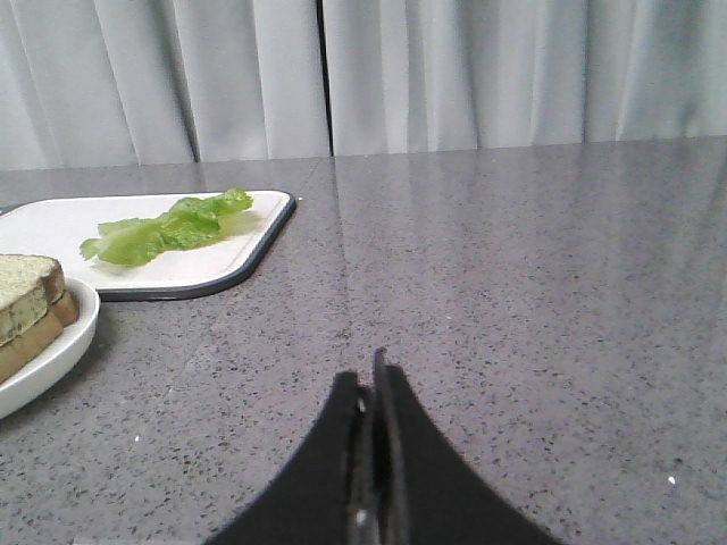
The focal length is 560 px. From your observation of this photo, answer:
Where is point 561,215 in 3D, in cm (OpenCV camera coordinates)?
(17.7, -3.9, 49.3)

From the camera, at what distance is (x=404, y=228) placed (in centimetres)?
49.1

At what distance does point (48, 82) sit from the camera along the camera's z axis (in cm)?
76.4

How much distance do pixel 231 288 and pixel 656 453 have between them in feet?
0.92

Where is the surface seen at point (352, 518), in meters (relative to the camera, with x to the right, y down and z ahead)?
(-0.001, 0.031, 0.067)

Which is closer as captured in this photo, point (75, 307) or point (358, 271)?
point (75, 307)

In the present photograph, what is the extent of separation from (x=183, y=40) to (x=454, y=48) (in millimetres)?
347

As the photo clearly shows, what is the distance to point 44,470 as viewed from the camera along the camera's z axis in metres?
0.24

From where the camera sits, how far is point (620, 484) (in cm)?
21.5

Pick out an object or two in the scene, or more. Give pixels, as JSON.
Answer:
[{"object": "plate", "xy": [56, 346]}]

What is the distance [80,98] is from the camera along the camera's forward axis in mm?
773

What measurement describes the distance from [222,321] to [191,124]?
1.678 feet

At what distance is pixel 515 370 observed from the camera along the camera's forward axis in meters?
0.29

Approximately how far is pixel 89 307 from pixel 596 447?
297 millimetres

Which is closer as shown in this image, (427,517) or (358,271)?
(427,517)

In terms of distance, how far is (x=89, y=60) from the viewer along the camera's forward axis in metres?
0.75

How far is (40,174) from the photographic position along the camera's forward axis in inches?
30.99

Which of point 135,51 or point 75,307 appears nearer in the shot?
point 75,307
